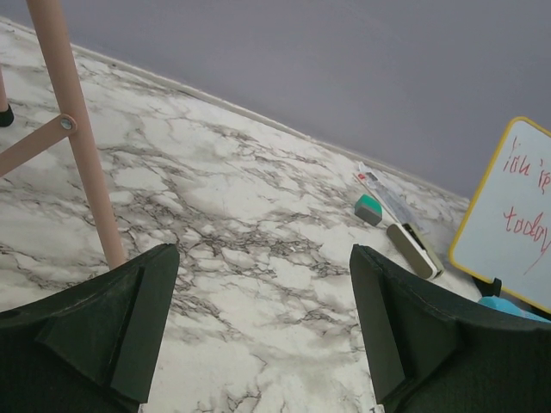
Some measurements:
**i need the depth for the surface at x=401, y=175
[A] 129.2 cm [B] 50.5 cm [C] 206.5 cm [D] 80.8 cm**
[D]

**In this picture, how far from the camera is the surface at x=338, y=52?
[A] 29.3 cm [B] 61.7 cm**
[B]

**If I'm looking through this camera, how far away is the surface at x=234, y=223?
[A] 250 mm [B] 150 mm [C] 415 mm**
[C]

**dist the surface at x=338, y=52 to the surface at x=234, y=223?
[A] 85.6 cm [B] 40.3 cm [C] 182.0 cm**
[B]

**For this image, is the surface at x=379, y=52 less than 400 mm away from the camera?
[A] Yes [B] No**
[B]

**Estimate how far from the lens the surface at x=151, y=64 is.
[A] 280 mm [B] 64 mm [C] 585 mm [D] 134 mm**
[C]

